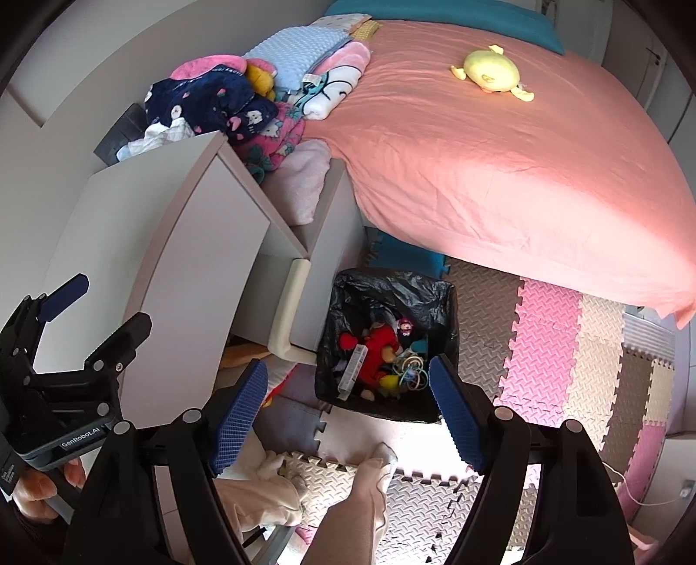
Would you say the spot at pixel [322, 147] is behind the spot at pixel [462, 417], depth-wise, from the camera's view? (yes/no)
yes
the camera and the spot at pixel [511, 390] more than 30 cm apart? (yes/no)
yes
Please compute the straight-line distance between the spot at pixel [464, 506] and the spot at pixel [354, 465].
41.4 cm
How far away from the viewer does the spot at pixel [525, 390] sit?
69.1 cm
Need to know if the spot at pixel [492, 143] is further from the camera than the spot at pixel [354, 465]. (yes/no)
no
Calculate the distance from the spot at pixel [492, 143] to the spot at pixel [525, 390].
74.2 cm
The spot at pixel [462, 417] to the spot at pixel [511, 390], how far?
84.0 cm
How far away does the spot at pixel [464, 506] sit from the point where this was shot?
60.9 cm
